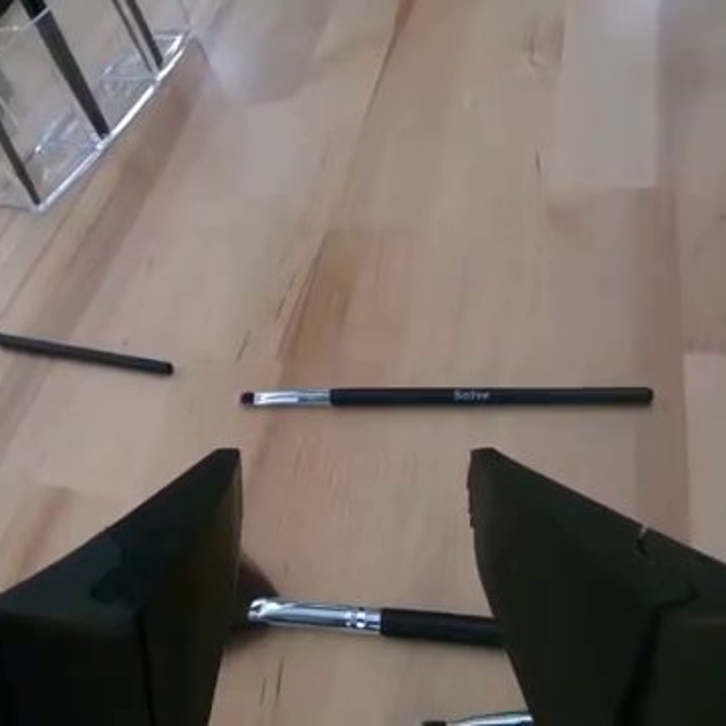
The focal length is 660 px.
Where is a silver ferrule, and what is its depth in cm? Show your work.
Position in the image: (273, 612)
Endpoints: (249, 609), (379, 621)
Size in the image = sqrt((379 - 249)^2 + (621 - 609)^2) = 131 px
Actual size: about 4.1 cm
Distance = focal length * actual size / size in the image = 660 * 4.1 / 131 = 20.7 cm
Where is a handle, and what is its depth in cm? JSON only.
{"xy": [406, 624], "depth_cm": 19.0}
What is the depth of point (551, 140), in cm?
29.1
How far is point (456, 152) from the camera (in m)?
0.304
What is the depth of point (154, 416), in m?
0.265
